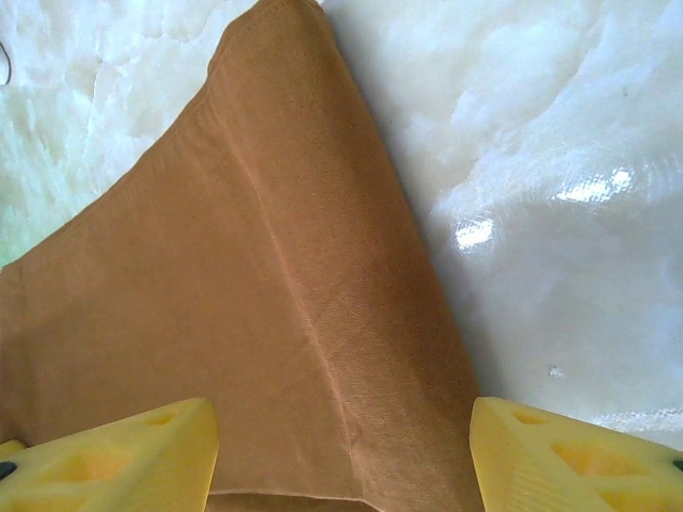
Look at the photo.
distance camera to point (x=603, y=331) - 13 centimetres.
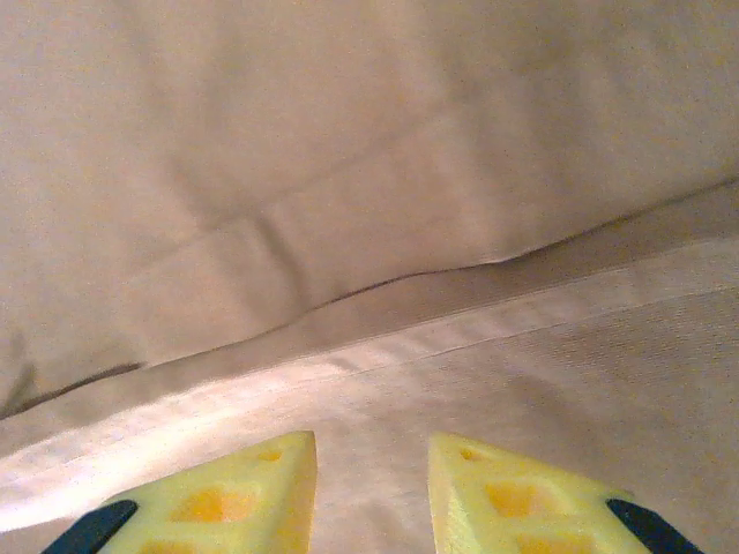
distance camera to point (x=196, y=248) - 17 centimetres.
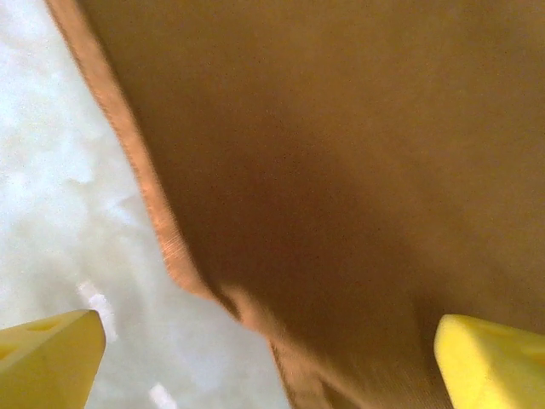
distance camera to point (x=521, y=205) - 13 centimetres.
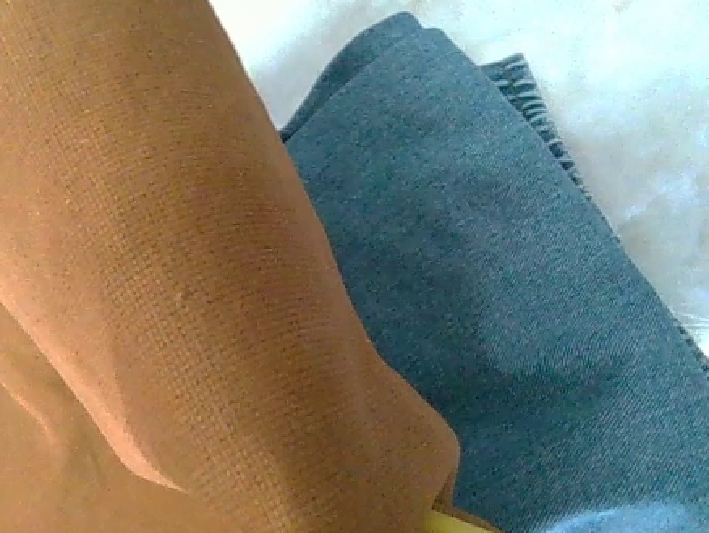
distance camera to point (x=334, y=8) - 31 centimetres.
